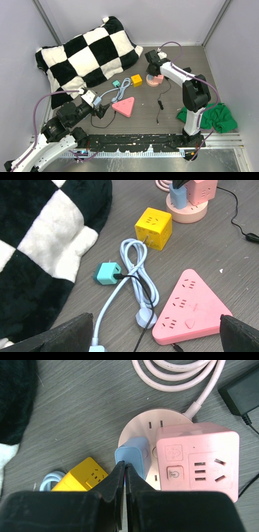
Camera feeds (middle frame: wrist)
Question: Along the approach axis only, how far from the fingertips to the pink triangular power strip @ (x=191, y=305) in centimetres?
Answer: 13.8 cm

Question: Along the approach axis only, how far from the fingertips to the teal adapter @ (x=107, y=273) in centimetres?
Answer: 21.6 cm

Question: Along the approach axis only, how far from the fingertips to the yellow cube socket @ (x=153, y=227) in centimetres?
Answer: 29.6 cm

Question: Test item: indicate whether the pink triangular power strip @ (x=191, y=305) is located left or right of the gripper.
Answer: right

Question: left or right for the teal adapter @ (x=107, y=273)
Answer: left

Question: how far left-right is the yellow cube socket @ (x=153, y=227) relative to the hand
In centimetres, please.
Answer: left 1.0 cm

